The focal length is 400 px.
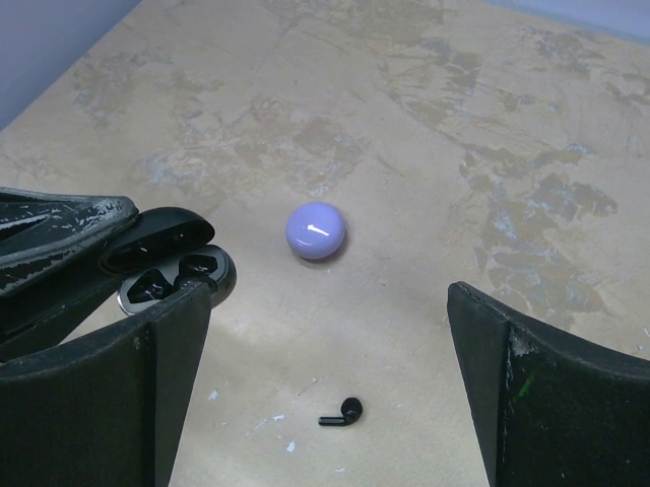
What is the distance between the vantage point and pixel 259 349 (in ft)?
1.023

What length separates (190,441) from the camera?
0.957ft

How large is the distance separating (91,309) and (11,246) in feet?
0.132

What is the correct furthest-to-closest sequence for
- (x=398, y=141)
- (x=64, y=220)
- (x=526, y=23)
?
(x=526, y=23), (x=398, y=141), (x=64, y=220)

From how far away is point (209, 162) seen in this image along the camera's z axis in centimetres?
39.4

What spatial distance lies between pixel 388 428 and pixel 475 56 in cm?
36.0

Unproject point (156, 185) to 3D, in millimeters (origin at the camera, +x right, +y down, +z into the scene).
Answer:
(-173, -63, 393)

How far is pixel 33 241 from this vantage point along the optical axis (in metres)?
0.151

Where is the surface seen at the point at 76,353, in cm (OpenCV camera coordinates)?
(-5.3, 2.2, 8.1)

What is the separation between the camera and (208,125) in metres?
0.415

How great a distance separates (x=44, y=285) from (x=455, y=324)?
0.533 feet

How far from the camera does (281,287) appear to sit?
330mm

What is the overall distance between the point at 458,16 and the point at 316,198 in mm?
264

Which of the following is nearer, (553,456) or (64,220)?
(553,456)

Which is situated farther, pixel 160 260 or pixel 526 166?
pixel 526 166

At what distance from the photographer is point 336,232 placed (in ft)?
1.056

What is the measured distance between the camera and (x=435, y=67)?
0.402 metres
